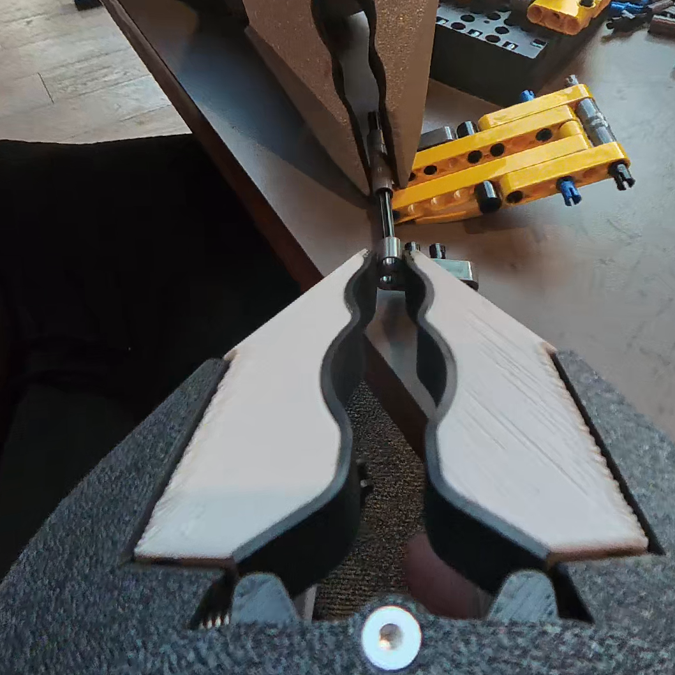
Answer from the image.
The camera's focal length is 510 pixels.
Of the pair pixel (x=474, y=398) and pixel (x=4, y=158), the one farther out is pixel (x=4, y=158).
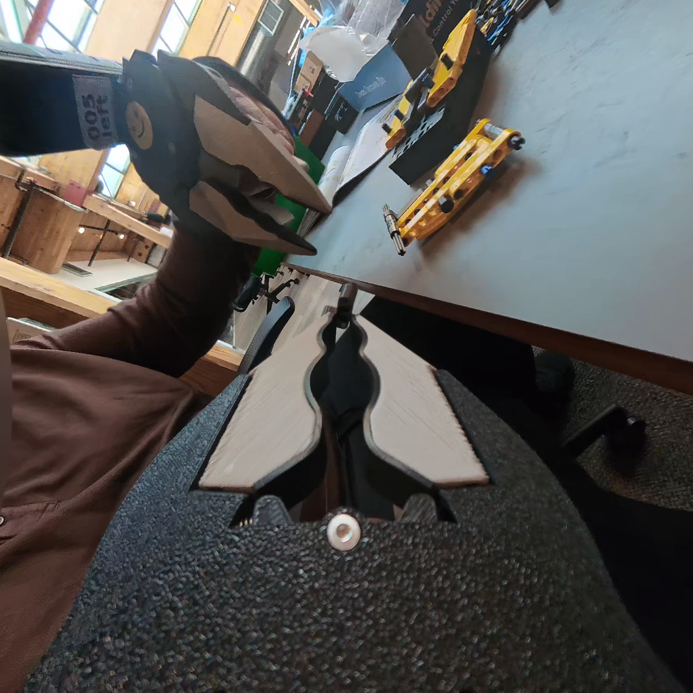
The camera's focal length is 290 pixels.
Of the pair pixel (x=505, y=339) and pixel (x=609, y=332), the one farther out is pixel (x=505, y=339).
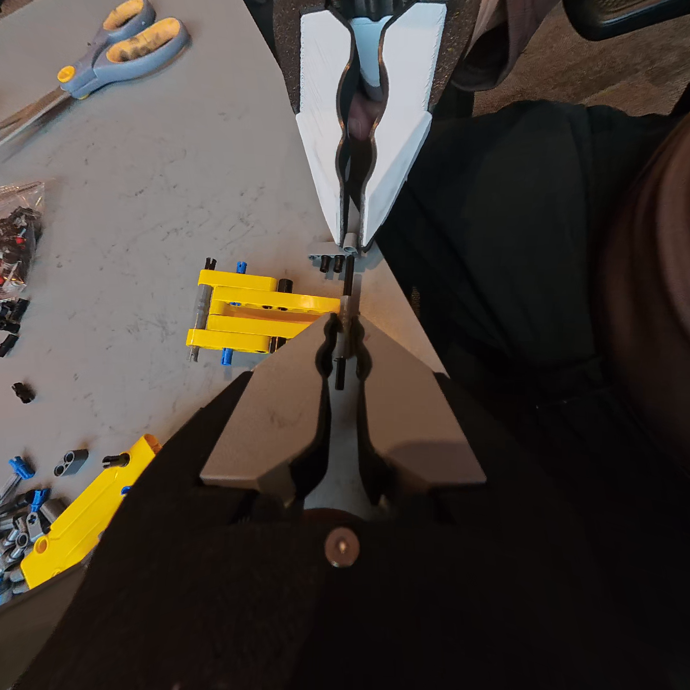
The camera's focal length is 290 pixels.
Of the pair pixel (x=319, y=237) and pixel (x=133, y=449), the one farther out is pixel (x=319, y=237).
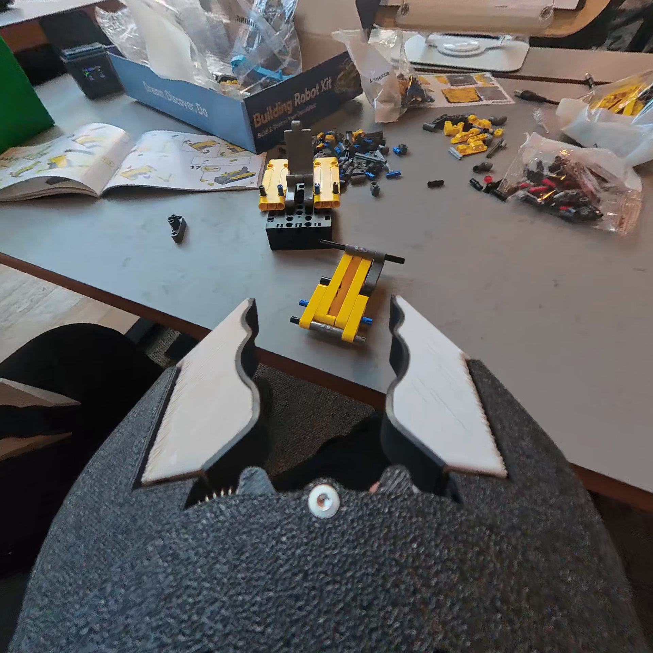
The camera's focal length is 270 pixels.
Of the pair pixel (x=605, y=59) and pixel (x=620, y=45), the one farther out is pixel (x=620, y=45).
